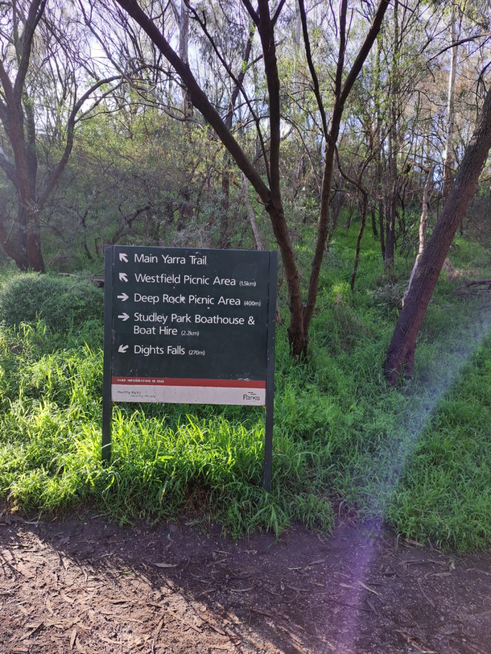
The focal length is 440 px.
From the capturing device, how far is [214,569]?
2.65 m

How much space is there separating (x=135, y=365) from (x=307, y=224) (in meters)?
6.07

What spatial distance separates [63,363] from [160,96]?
18.9 feet

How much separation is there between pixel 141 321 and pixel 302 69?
5.62 meters

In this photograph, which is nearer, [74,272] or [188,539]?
[188,539]

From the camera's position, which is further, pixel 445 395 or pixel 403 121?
pixel 403 121

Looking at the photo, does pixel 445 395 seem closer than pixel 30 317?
Yes

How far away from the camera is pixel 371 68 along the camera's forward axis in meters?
6.96

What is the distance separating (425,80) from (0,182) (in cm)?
1083

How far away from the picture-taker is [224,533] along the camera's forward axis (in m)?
2.90

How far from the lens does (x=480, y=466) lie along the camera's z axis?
3.75 m

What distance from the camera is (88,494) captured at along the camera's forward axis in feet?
10.2

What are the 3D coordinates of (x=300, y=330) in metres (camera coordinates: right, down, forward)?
(0.64, 0.04, 5.22)

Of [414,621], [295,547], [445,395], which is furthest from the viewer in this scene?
[445,395]

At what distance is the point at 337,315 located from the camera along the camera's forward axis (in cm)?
655

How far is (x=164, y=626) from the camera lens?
2.26 m

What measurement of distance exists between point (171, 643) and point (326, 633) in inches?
30.7

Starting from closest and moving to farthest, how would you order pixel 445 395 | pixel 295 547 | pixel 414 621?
pixel 414 621
pixel 295 547
pixel 445 395

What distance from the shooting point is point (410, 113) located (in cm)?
916

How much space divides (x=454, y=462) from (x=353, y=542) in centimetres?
133

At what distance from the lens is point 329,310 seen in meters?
6.98

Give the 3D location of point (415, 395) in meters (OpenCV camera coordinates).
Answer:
(1.82, 0.74, 4.75)

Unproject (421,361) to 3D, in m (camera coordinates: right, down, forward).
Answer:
(2.16, 0.43, 5.43)
